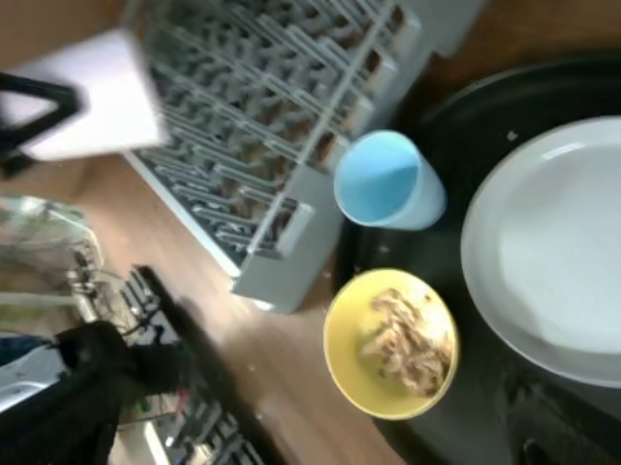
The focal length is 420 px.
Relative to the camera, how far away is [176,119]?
63.8 cm

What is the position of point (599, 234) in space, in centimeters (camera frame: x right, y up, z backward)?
(21.4, -0.1, -31.0)

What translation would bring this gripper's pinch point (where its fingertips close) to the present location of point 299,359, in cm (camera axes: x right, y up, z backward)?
(-1.1, -10.4, -36.3)

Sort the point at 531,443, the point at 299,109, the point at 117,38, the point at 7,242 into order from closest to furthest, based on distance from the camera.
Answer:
the point at 531,443 → the point at 117,38 → the point at 299,109 → the point at 7,242

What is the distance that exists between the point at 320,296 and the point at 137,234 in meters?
0.40

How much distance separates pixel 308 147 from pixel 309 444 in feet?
0.98

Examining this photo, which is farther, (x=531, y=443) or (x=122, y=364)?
(x=122, y=364)

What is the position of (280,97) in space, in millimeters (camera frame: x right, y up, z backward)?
(-39, 172, -532)

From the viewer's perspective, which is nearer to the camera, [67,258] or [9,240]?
[9,240]

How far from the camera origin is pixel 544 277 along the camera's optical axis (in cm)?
32.7

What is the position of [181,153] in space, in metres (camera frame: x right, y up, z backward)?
(-0.192, 0.118, -0.621)

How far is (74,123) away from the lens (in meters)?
0.27

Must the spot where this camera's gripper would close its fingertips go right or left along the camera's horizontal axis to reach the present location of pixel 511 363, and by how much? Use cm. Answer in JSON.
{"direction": "right", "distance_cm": 15.9}

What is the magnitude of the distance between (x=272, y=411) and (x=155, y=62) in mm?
577

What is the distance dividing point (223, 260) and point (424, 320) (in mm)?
261

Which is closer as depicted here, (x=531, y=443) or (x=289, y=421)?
(x=531, y=443)

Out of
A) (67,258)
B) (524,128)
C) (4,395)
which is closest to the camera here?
(524,128)

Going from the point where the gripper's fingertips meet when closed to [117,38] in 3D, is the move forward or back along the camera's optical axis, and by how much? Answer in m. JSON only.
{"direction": "forward", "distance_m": 0.156}

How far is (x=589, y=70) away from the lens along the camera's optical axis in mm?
329

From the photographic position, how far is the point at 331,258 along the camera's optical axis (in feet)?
1.50

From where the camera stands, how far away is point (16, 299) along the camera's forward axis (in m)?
2.28

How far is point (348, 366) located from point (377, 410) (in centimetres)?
4.9

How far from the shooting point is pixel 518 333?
0.32 meters

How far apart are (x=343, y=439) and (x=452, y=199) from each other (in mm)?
254

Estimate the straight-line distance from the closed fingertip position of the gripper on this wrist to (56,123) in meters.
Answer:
0.23

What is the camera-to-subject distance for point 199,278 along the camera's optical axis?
0.59 m

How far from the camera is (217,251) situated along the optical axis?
52.2cm
